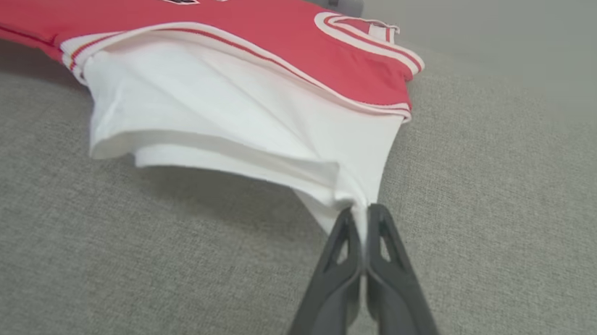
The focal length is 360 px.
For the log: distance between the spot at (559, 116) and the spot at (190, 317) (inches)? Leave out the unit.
11.4
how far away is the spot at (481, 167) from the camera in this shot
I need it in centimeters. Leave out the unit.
20.3
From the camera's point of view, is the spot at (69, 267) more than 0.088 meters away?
yes
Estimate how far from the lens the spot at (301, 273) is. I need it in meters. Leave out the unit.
0.150
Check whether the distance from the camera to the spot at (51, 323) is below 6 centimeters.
no
